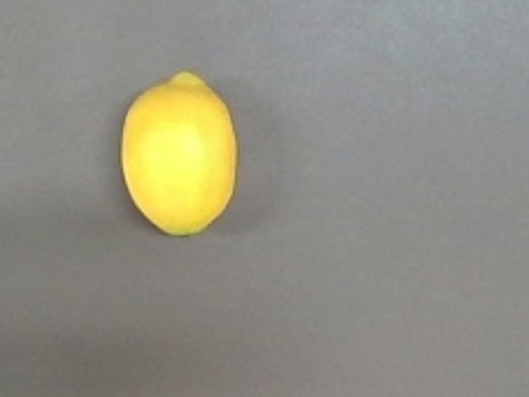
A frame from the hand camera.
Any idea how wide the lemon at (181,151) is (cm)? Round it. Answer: About 6 centimetres
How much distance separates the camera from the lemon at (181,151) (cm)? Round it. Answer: About 48 centimetres
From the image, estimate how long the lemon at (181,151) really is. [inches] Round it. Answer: About 4 inches
